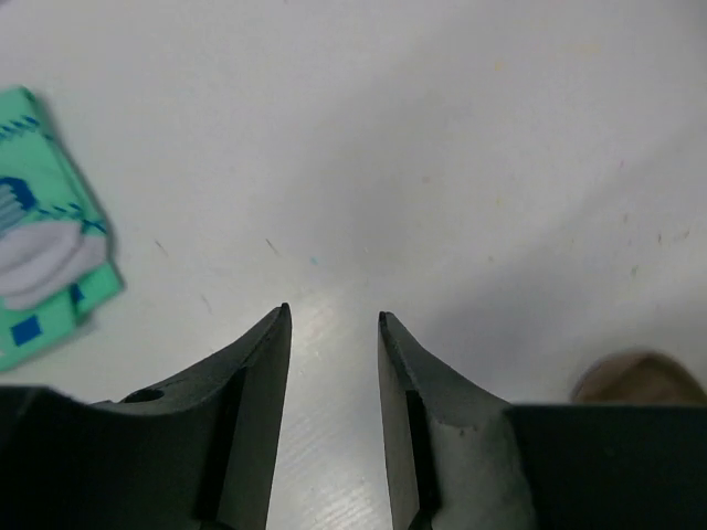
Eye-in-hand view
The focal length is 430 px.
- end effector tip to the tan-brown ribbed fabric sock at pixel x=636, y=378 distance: 0.25 m
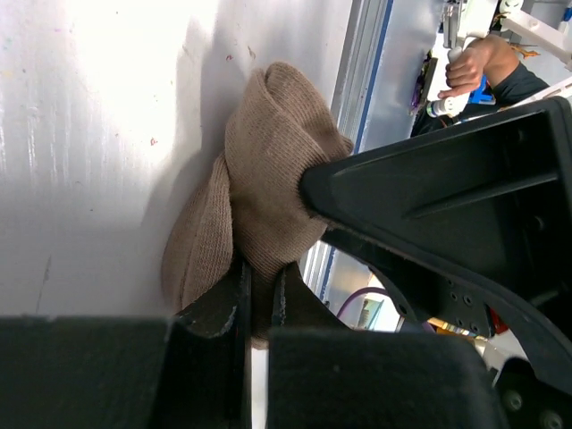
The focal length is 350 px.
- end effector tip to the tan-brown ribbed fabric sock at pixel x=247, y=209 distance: 0.04 m
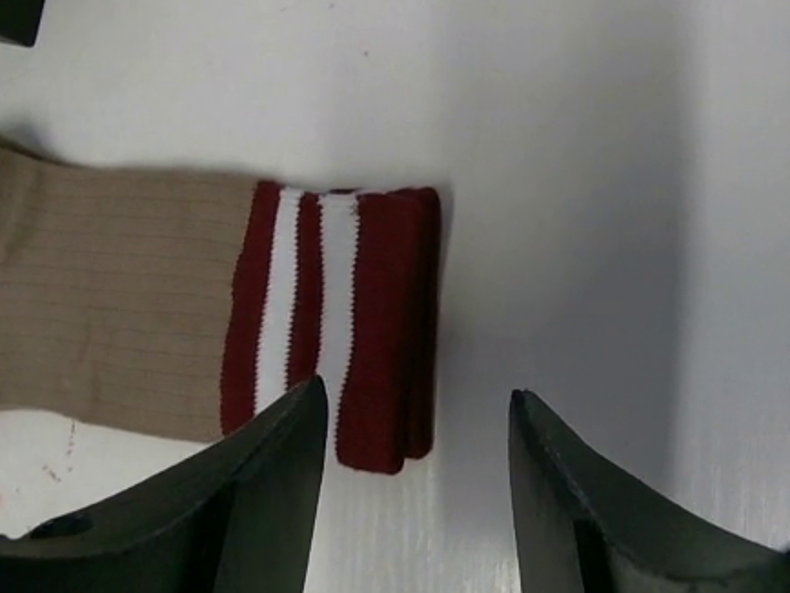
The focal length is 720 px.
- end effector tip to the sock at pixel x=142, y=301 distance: 0.11 m
